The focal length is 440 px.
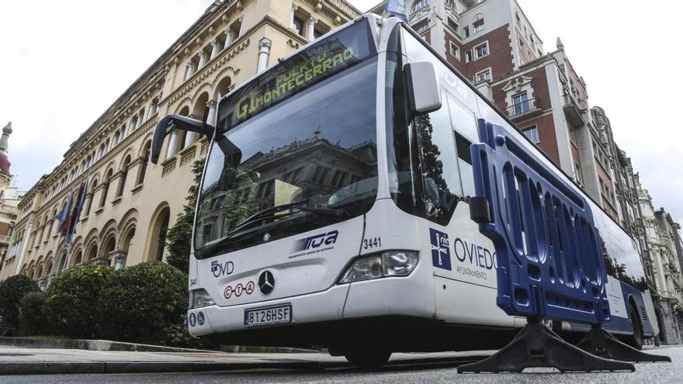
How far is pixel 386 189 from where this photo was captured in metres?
3.36

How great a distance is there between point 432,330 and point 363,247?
832mm

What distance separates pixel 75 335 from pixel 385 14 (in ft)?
32.1

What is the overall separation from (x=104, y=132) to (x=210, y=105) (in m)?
14.8

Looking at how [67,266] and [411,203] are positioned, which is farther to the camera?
[67,266]

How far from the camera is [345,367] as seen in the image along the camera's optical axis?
537 centimetres

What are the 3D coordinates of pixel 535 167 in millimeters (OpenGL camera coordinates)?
(1570, 194, -3572)

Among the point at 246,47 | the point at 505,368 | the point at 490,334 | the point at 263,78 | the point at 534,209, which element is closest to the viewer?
the point at 505,368

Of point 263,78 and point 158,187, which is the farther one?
point 158,187

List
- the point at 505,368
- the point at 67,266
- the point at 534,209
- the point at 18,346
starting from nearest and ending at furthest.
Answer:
1. the point at 505,368
2. the point at 534,209
3. the point at 18,346
4. the point at 67,266

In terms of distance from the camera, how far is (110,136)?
87.0 feet

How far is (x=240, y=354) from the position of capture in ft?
25.5

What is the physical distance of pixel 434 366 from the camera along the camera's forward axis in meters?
5.08

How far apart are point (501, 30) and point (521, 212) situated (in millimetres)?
31396

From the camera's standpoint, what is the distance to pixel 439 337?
364cm

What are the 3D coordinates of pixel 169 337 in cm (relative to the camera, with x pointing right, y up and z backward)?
(-321, -272, -825)

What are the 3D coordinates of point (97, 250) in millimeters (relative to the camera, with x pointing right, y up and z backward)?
(-11581, -2799, -20984)

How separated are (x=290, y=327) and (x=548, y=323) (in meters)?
2.69

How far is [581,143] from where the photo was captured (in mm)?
25734

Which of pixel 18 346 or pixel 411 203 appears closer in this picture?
pixel 411 203

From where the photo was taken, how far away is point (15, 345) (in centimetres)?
1036

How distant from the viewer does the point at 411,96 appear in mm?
3613

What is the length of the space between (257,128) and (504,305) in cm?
317
